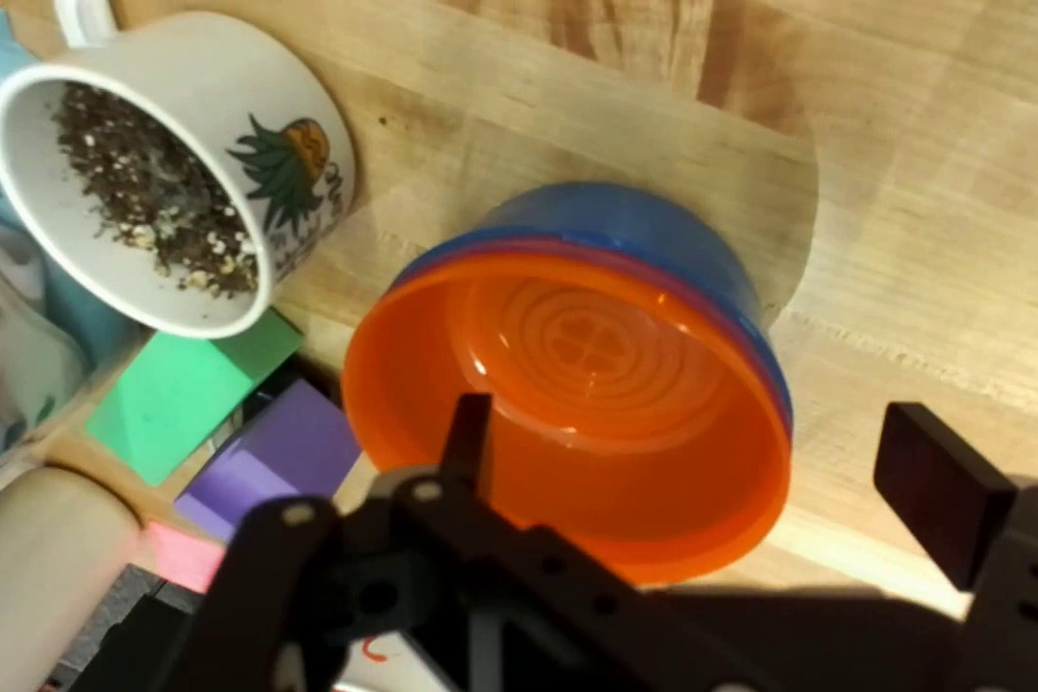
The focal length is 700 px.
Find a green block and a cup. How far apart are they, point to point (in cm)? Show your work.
Green block: pixel (188, 378), depth ≈ 25.9 cm
Cup: pixel (197, 68), depth ≈ 18.2 cm
Gap across the image ≈ 9.4 cm
Depth gap = 25.9 − 18.2 = 7.7 cm
Total distance = √(gap across the image² + depth gap²) = √(9.4² + 7.7²) = 12.2 cm
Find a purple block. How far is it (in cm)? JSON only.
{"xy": [291, 455], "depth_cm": 26.3}
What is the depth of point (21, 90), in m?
0.177
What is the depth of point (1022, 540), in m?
0.097
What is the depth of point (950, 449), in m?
0.134
